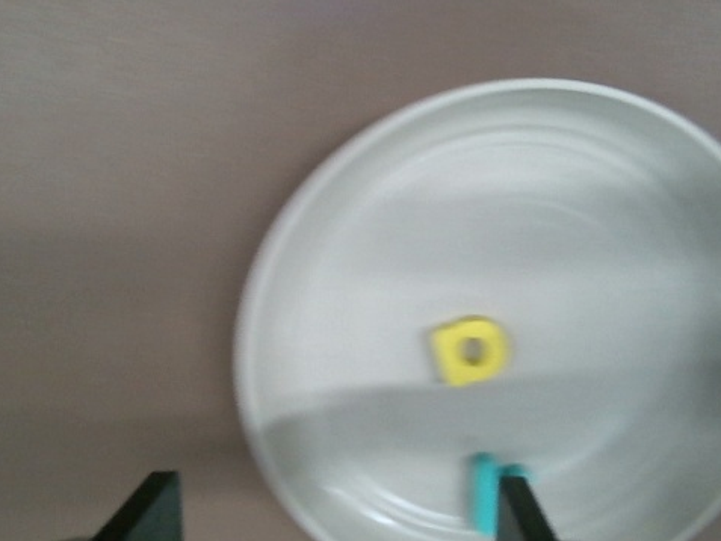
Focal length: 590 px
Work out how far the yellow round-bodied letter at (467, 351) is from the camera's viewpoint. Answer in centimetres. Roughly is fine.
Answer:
~22 centimeters
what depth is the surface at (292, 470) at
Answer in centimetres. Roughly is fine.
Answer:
~22 centimeters
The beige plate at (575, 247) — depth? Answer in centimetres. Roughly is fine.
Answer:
~21 centimeters
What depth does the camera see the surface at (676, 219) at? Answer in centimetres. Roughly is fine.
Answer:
~21 centimeters
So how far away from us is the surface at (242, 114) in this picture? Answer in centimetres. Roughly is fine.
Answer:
~21 centimeters
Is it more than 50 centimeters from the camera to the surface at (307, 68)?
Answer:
no
